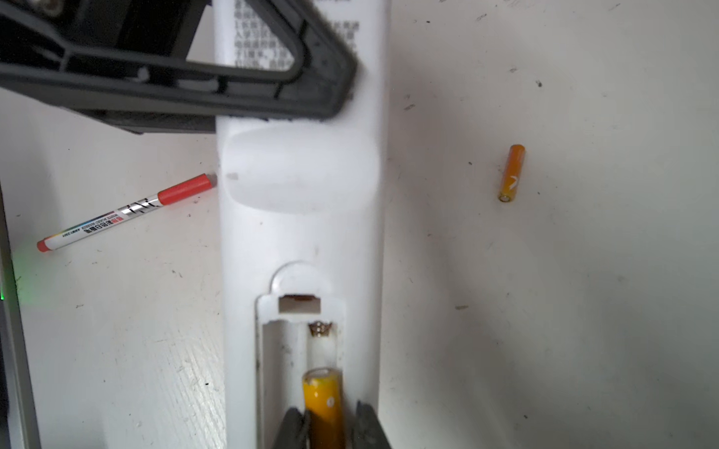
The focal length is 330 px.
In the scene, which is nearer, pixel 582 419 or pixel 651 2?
pixel 582 419

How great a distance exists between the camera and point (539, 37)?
31.4 cm

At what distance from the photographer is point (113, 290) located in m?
0.234

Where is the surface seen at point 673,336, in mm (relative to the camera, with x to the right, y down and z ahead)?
(194, 66, 224)

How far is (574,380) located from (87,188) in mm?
384

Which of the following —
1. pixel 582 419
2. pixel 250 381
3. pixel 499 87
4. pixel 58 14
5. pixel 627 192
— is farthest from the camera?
pixel 499 87

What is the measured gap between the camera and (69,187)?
26.5 cm

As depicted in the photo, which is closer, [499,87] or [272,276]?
[272,276]

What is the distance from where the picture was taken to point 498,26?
320 millimetres

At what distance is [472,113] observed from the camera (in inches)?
11.26

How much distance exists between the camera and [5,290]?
232 mm

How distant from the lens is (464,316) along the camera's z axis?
0.228 meters

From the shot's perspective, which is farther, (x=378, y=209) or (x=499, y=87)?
(x=499, y=87)

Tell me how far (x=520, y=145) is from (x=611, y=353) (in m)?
0.147

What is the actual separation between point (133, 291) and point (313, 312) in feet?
0.693

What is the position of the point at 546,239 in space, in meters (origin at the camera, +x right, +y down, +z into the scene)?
(0.130, 0.010, 0.247)

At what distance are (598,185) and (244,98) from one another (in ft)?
0.893

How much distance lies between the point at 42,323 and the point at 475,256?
320 mm

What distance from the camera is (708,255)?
24.3cm

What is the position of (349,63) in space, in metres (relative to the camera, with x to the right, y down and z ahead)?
(-0.003, -0.037, 0.083)

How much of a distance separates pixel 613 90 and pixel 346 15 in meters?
0.297

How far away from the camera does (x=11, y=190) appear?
0.264 meters

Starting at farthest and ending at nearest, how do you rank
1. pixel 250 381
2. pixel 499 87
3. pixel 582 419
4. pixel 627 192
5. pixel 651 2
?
pixel 651 2 > pixel 499 87 > pixel 627 192 > pixel 582 419 > pixel 250 381
